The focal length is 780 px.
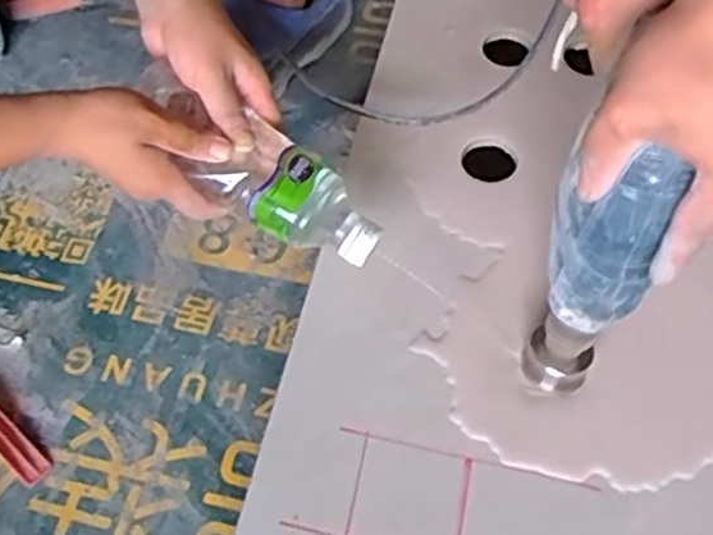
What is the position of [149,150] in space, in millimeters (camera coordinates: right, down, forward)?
(-135, -76, 505)

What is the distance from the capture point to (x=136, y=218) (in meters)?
0.679

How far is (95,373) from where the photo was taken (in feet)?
1.993

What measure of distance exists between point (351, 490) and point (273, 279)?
21.0 cm

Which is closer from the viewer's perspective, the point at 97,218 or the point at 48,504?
the point at 48,504

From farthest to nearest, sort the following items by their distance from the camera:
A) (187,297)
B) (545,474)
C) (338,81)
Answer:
(338,81) > (187,297) > (545,474)

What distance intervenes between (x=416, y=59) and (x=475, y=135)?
0.346 feet

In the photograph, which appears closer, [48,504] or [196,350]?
[48,504]

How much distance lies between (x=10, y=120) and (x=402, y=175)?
298 millimetres

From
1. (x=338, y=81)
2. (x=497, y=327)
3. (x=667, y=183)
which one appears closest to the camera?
(x=667, y=183)

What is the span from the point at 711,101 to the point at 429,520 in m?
0.301

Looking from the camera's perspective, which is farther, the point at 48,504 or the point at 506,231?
the point at 506,231

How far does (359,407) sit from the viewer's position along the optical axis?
535mm

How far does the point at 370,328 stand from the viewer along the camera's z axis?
0.567 metres

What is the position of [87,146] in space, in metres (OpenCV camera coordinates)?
(-0.171, -0.077, 0.491)

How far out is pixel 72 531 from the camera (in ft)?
1.794

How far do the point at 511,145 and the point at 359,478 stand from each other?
30.4cm

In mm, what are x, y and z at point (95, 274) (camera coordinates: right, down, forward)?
(-220, 6, 652)

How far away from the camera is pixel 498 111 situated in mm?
656

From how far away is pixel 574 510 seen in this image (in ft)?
1.653

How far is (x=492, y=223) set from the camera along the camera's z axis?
0.616 m

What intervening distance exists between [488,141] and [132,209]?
313mm

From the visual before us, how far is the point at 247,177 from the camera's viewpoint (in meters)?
0.533
